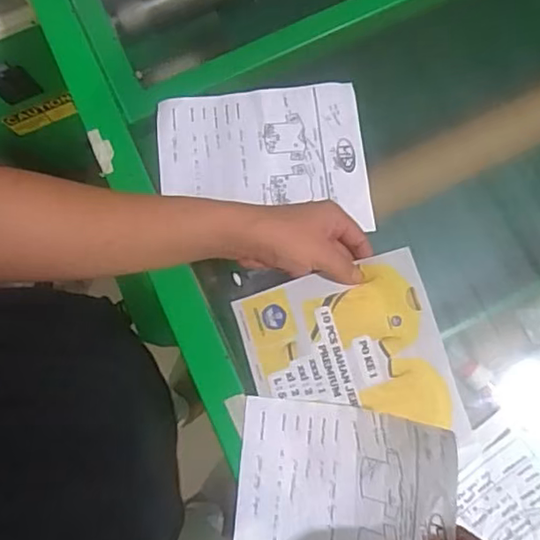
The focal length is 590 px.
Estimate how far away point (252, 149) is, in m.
0.595
